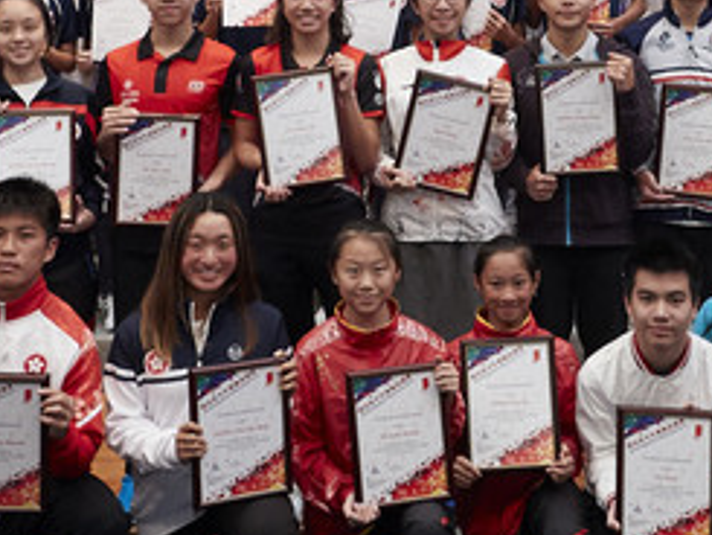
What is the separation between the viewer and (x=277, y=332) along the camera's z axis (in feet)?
12.6

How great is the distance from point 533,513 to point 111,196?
4.82ft

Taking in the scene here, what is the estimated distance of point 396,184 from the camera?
14.7 ft

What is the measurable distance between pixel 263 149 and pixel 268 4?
104 centimetres

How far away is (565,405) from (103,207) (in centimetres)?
171

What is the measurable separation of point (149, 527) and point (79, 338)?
45 centimetres

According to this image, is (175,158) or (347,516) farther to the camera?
(175,158)

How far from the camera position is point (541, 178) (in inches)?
175

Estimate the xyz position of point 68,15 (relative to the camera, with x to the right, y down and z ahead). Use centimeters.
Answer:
(-101, -89, 598)

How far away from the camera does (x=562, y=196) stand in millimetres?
4522

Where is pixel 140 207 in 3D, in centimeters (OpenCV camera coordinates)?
(-56, -16, 448)

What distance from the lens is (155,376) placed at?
376 cm

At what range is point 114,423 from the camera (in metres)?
3.77

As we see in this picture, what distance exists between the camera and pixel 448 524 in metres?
3.71

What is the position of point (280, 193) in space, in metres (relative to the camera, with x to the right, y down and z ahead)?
(-0.20, -0.20, 4.48)

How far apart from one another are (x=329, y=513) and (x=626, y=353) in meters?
0.76

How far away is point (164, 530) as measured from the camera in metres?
3.79

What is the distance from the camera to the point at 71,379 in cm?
376

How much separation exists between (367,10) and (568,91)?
968mm
